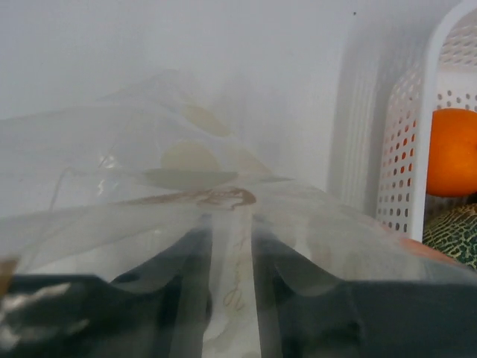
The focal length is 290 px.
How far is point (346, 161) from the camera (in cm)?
28.5
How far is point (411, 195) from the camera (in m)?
0.20
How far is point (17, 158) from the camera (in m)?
0.25
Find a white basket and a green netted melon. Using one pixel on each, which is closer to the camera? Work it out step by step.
White basket: at (449, 54), depth ~ 27.2 cm
Green netted melon: at (449, 233), depth ~ 20.3 cm
Depths: 20.3 < 27.2
Closer: green netted melon
